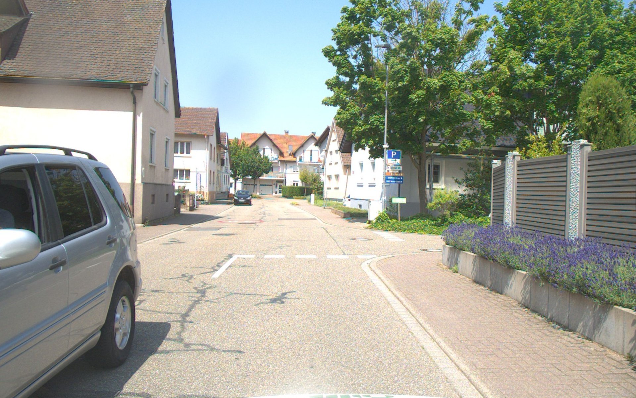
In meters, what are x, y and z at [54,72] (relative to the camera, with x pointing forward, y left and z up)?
(20.58, 10.34, 4.52)

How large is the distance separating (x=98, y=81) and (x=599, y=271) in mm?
19461

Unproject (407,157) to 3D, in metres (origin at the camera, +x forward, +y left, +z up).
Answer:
(27.02, -4.28, 1.86)

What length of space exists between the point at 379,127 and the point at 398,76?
133 inches

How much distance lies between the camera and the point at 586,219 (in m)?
6.95

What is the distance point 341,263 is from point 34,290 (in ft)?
28.7

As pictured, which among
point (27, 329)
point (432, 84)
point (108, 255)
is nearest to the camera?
point (27, 329)

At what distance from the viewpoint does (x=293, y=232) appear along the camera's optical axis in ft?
65.9

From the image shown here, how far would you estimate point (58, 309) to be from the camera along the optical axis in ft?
10.6

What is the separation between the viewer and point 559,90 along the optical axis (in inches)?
915

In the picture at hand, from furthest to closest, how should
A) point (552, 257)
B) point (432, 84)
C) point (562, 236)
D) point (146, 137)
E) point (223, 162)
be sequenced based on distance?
point (223, 162) > point (146, 137) > point (432, 84) > point (562, 236) > point (552, 257)

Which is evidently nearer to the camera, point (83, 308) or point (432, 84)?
point (83, 308)

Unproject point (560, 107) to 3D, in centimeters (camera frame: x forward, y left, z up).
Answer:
(2672, -1184, 421)

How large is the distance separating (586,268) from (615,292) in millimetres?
416

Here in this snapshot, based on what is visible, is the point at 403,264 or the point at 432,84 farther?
the point at 432,84

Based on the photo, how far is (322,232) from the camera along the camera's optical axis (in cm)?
2011

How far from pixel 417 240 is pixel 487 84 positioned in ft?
30.5

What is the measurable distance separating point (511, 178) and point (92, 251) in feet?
24.6

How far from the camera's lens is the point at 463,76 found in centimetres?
2363

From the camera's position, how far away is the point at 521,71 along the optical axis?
22.5 meters

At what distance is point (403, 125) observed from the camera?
23.7 m

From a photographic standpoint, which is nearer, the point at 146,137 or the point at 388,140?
the point at 146,137

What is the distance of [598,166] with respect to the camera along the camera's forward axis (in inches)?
265
